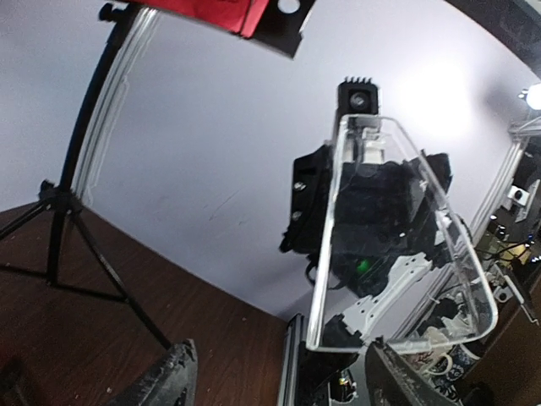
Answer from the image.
Question: Please tell me the depth of the tall black tripod music stand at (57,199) as seen from the camera. Reply in plain English.
Answer: From where the picture was taken, the tall black tripod music stand is about 30.1 cm away.

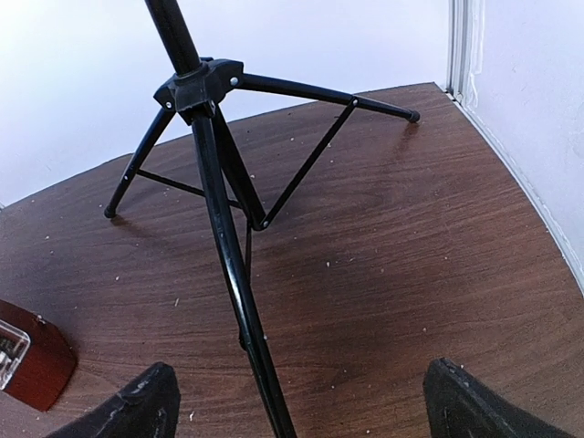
Question: Please tell me the depth of the tall black tripod music stand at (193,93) as seen from the camera. Reply in plain English.
Answer: From where the picture was taken, the tall black tripod music stand is about 17.9 cm away.

